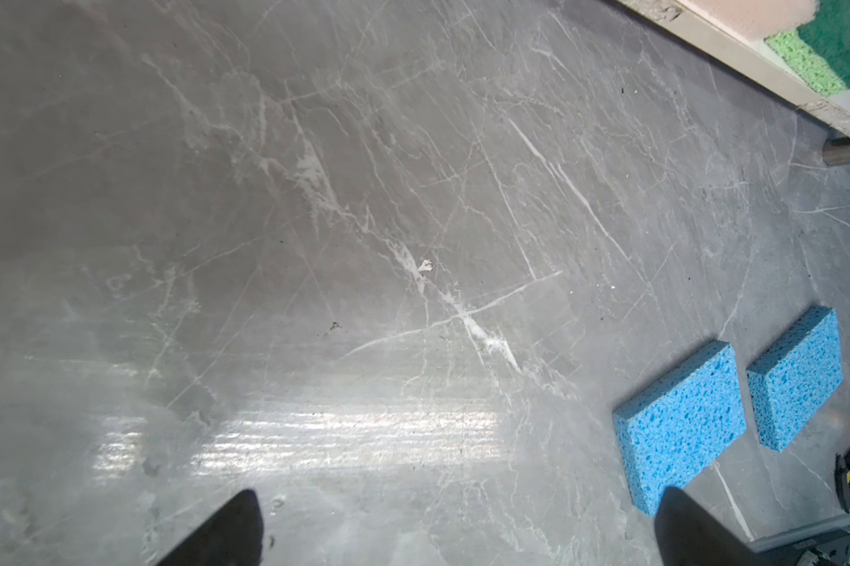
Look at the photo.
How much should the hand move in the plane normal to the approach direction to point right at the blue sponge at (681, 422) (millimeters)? Move the gripper 159 mm right and 128 mm down.
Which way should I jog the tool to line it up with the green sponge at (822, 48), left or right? Right, that's it.
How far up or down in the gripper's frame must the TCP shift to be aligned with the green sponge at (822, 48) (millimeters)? It's 95 mm up.
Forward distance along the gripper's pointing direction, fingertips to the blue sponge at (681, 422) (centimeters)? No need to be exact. Approx. 16 cm.
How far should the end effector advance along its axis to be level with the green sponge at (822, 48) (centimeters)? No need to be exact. That'd be 18 cm.
